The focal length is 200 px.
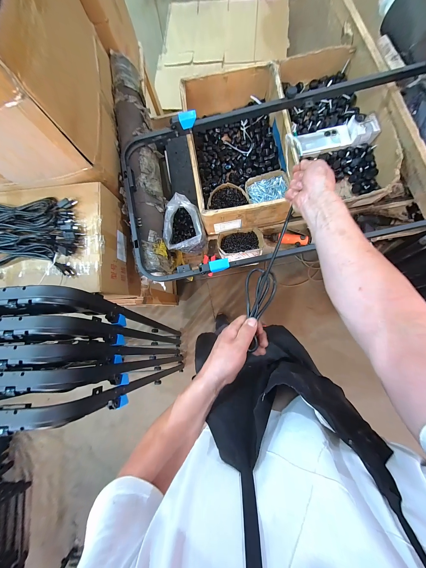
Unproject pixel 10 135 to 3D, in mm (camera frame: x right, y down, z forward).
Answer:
(-467, -341, 453)

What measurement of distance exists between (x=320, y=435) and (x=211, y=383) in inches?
6.67

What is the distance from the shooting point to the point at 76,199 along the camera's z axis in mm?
596

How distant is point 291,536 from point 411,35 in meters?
1.341

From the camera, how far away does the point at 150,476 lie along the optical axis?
312 millimetres

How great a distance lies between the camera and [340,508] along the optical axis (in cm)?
17.7

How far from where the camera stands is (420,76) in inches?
25.85

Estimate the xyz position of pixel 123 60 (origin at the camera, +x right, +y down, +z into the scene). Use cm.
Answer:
(-32.7, -81.5, 71.9)

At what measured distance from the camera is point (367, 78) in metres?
0.692

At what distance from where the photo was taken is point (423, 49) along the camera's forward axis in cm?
64.2

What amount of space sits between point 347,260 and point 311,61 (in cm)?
94.6

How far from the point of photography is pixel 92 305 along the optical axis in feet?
1.785

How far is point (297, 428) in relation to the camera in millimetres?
257

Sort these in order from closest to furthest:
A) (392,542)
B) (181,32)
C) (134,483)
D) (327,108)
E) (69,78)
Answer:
1. (392,542)
2. (134,483)
3. (69,78)
4. (327,108)
5. (181,32)

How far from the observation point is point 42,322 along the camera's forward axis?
462 millimetres

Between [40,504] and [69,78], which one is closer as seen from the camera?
[69,78]

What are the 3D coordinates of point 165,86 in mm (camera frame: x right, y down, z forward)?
(-407, -1687, 1685)

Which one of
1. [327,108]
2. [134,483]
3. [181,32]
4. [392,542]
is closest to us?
[392,542]

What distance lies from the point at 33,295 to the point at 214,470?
1.695 ft

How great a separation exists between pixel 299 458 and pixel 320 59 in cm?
123.1

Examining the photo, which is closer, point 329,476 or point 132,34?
point 329,476

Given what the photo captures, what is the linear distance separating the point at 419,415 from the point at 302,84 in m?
1.153

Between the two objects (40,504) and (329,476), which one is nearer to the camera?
(329,476)
